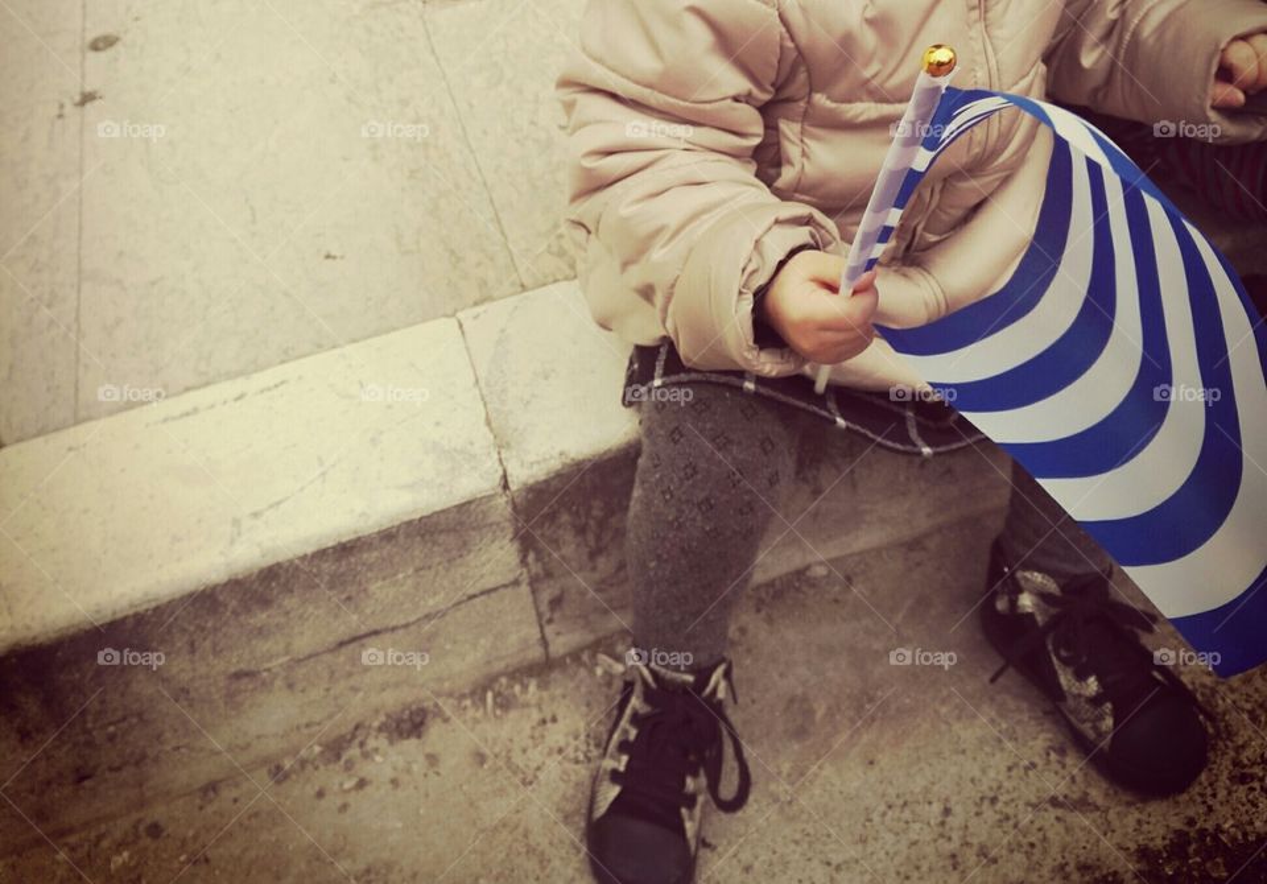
The black sneaker at pixel x=1097, y=676 sits 23.1 inches from the camera.
The point at x=60, y=202 is at a depth of 25.2 inches.
Of the point at x=438, y=49 and the point at x=161, y=711, the more remote from the camera is the point at x=438, y=49.
As far as I can tell, the point at x=1261, y=591 is 18.0 inches from the camera.
